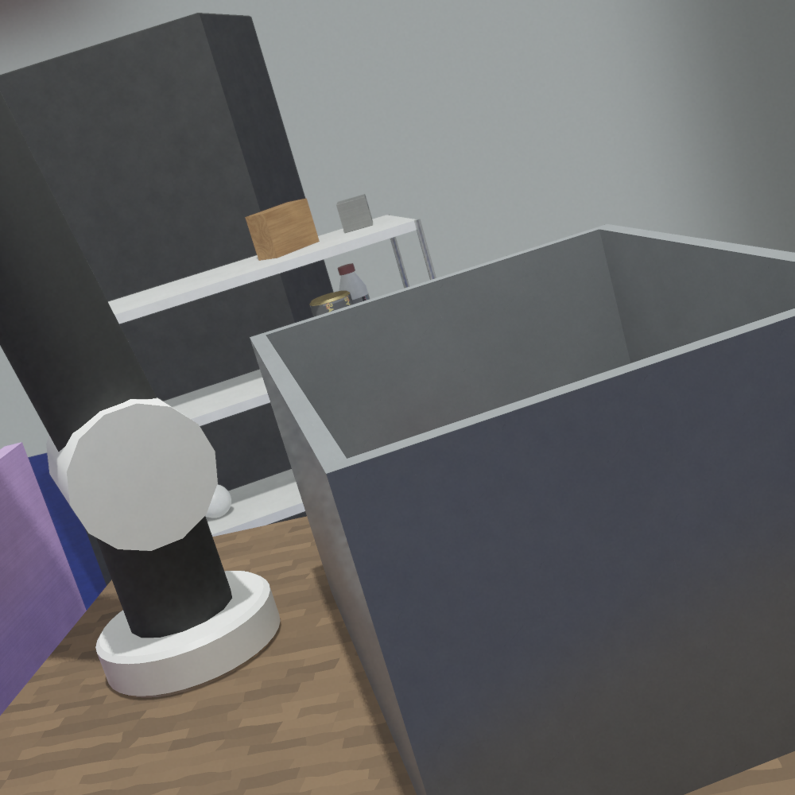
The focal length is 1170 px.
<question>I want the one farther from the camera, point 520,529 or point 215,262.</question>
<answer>point 215,262</answer>
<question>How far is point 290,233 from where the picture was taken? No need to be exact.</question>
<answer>202 cm</answer>
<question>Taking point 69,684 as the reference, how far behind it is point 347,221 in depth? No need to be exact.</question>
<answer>115 cm</answer>
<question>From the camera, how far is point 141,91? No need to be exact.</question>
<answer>269 cm</answer>
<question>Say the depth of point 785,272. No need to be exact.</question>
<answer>66 cm</answer>
